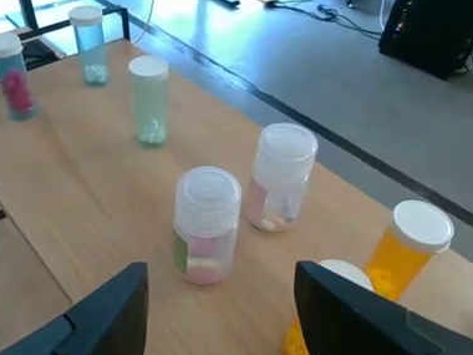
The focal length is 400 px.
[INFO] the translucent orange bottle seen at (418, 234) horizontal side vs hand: Right
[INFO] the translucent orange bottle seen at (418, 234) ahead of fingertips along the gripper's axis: 7 centimeters
